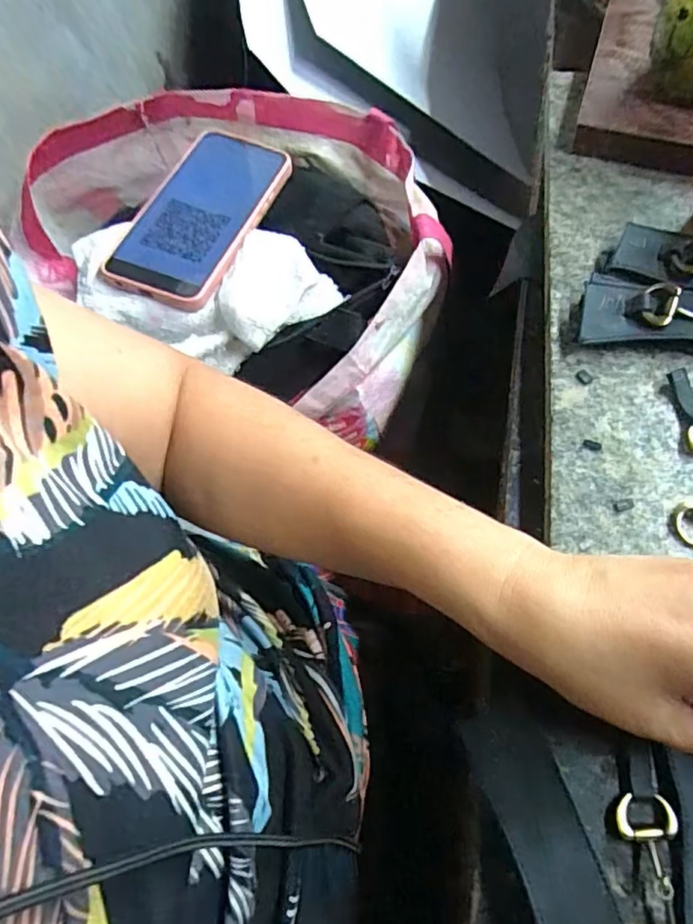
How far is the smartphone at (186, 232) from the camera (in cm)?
42.6
